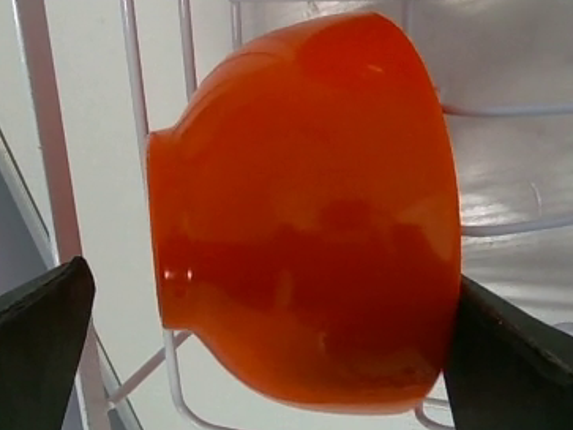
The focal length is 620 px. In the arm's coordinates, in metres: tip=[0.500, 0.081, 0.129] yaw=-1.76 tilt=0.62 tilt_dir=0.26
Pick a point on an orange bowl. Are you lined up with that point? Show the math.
Orange bowl: pixel (305, 179)
Going straight down, the gripper lands at: (262, 281)
Offset right in the picture ≈ 0.015 m
Offset up in the picture ≈ 0.032 m
Picture right, in the arm's axes = (cos(yaw), sin(yaw)) = (cos(-1.76), sin(-1.76)) = (-0.188, -0.982)
Picture up, in the arm's axes = (-sin(yaw), cos(yaw)) = (0.982, -0.188)
Move = offset right · picture right + offset up · picture up = 0.015 · (-0.188, -0.982) + 0.032 · (0.982, -0.188) = (0.029, -0.021) m
Goal = tip + move = (0.500, 0.081) + (0.029, -0.021) = (0.529, 0.060) m
Length of the move = √(0.029² + (-0.021)²) = 0.036 m
Lined up (within 0.02 m)? 0.036 ≥ 0.02, so no
